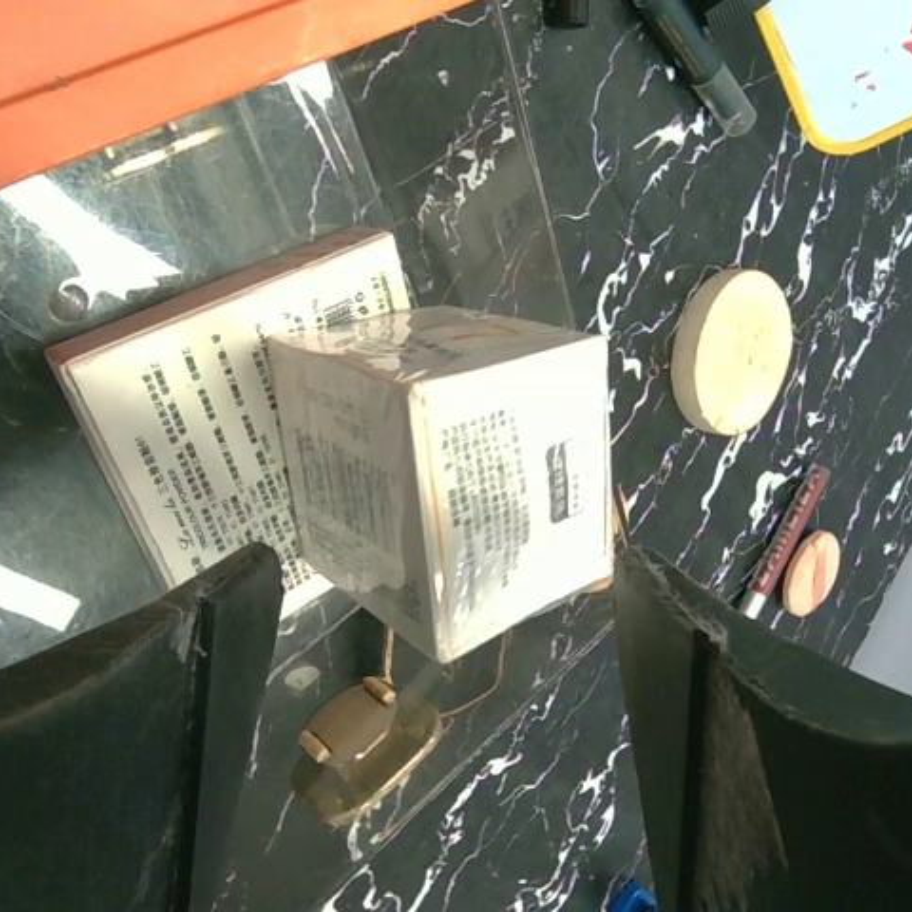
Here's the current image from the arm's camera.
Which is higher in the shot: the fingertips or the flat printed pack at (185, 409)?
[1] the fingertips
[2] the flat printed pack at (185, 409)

[2]

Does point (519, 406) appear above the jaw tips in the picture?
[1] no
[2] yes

[2]

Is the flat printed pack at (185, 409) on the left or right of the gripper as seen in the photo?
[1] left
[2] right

[1]

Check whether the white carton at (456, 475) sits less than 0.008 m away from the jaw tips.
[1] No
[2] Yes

[1]

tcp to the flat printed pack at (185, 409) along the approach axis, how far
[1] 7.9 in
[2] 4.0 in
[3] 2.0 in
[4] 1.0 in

[3]

